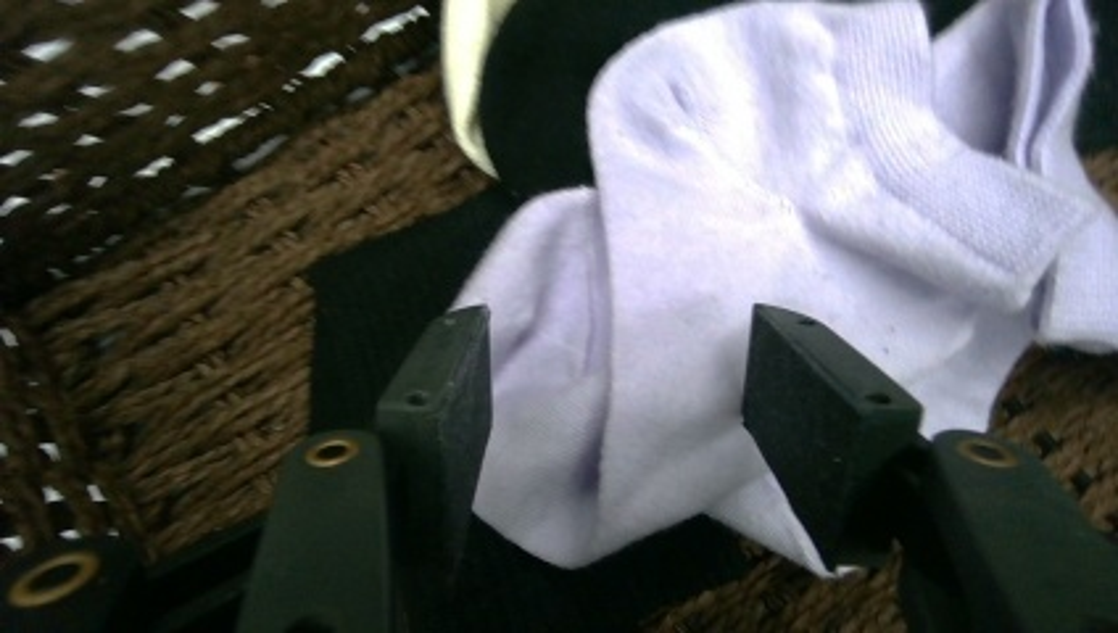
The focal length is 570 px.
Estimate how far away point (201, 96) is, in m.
0.134
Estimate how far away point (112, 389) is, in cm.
14.4
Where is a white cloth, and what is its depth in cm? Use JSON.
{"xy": [797, 193], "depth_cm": 12.1}
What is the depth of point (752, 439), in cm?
9.9
